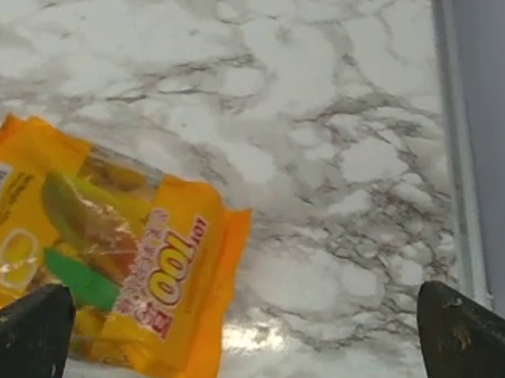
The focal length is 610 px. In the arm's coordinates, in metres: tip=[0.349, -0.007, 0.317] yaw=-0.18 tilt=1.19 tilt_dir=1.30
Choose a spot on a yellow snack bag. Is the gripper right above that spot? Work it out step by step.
Yellow snack bag: pixel (143, 242)
Spot straight below the gripper: (173, 368)
Gap right in the image ≈ -0.022 m
Gap up in the image ≈ 0.073 m
Image right, in the arm's axes = (cos(yaw), sin(yaw)) = (cos(-0.18), sin(-0.18)) = (0.984, -0.179)
Image up, in the arm's axes = (-sin(yaw), cos(yaw)) = (0.179, 0.984)
Move = gap right × image right + gap up × image up = -0.022 × (0.984, -0.179) + 0.073 × (0.179, 0.984) = (-0.009, 0.076) m
Target = tip + move = (0.349, -0.007) + (-0.009, 0.076) = (0.340, 0.069) m
Distance to move = √((-0.009)² + 0.076²) = 0.077 m
Lined up (within 0.02 m)? 0.077 ≥ 0.02, so no
